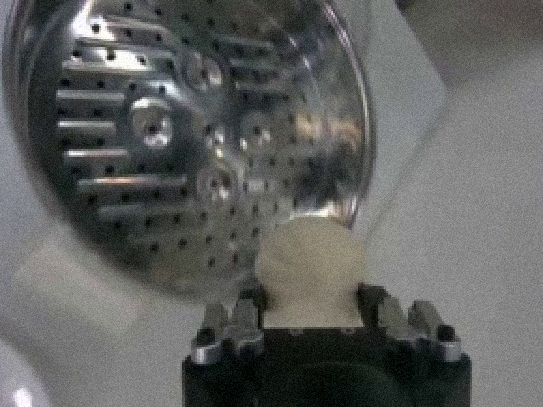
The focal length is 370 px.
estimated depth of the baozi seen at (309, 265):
22.5 cm
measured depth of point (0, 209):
39.5 cm
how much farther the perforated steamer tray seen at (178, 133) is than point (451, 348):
19.9 cm
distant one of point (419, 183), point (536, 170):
point (419, 183)
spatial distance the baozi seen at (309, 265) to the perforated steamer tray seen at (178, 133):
18.8 cm
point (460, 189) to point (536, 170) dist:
11.0 cm
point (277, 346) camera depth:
15.3 cm
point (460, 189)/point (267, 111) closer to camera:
point (267, 111)
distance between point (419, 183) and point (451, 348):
56.3 cm
